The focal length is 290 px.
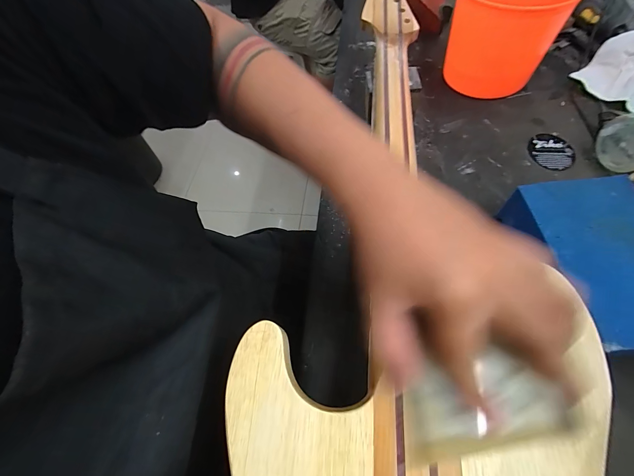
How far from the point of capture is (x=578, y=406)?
189mm

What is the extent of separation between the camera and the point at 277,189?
1.299 m

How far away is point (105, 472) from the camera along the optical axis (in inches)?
7.18

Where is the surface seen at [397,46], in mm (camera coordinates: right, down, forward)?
(114, -269, 402)

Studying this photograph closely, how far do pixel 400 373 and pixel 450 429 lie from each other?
4.9 cm

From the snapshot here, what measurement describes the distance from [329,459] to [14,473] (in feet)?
0.576

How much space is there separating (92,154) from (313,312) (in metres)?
0.232

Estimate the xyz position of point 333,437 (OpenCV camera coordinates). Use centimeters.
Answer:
(1.2, 13.8, 19.8)

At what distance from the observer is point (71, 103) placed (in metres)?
0.186

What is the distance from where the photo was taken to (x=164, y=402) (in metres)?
0.217

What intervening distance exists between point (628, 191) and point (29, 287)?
46.4 centimetres

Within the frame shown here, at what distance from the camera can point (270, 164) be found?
124.7 cm

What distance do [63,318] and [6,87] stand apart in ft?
0.416

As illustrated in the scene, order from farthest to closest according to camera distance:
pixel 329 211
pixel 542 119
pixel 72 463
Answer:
pixel 542 119 → pixel 329 211 → pixel 72 463

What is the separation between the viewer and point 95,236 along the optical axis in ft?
0.605

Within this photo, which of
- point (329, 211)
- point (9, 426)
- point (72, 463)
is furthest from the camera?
point (329, 211)

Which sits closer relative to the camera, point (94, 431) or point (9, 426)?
point (9, 426)

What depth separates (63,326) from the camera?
0.139 metres

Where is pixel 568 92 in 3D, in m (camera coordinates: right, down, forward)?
(0.371, -0.214, 0.422)

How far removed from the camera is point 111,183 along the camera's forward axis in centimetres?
21.1

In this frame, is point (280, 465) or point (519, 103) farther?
point (519, 103)

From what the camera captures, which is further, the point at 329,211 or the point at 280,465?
the point at 329,211

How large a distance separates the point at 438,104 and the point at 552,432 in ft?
1.408
